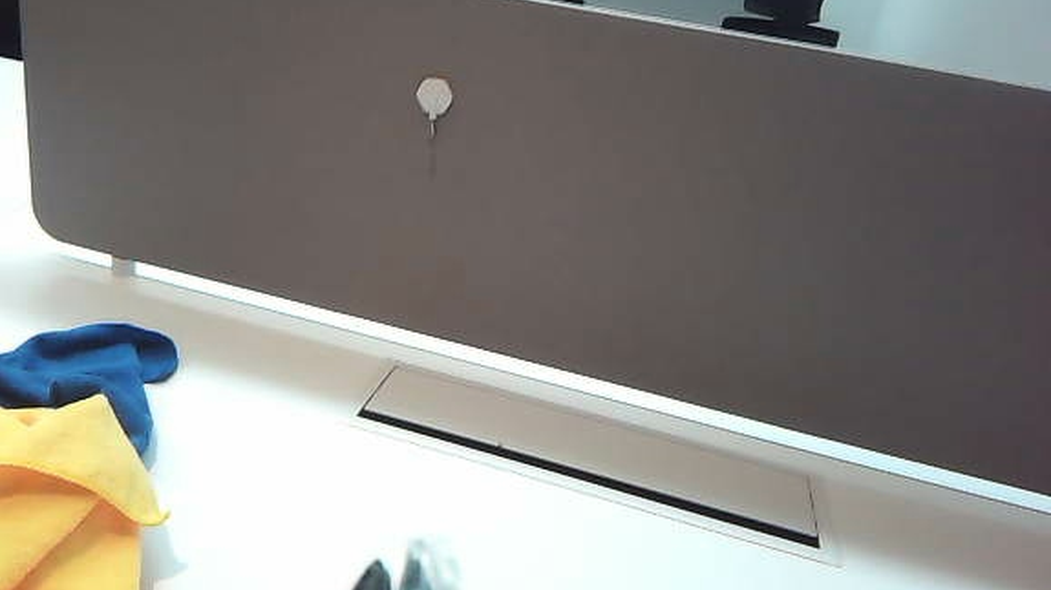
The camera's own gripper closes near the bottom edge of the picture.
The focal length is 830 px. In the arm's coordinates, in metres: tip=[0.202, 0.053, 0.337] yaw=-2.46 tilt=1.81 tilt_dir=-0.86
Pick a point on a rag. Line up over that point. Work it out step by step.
Rag: at (10, 532)
Where the gripper would land: below the image
Error right in the image ≈ -0.197 m
Error up in the image ≈ 0.271 m
Image right, in the arm's axes = (cos(yaw), sin(yaw)) = (cos(-2.46), sin(-2.46)) = (-0.777, -0.630)
Image up, in the arm's axes = (-sin(yaw), cos(yaw)) = (0.630, -0.777)
Move = error right × image right + error up × image up = -0.197 × (-0.777, -0.630) + 0.271 × (0.630, -0.777) = (0.324, -0.086) m
Target = tip + move = (0.202, 0.053) + (0.324, -0.086) = (0.526, -0.033) m
Distance to move = √(0.324² + (-0.086)²) = 0.335 m
Lined up before the move (within 0.02 m)? 0.335 ≥ 0.02, so no
